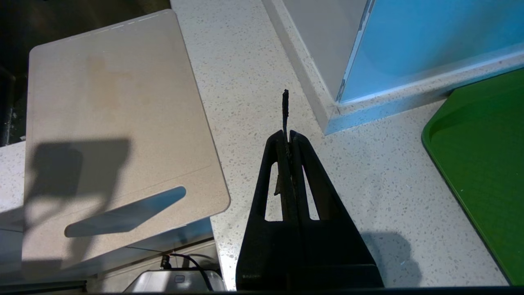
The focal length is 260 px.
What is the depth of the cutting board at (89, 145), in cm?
36.7
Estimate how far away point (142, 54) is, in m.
0.442
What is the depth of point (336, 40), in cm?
27.6
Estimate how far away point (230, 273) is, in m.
0.301
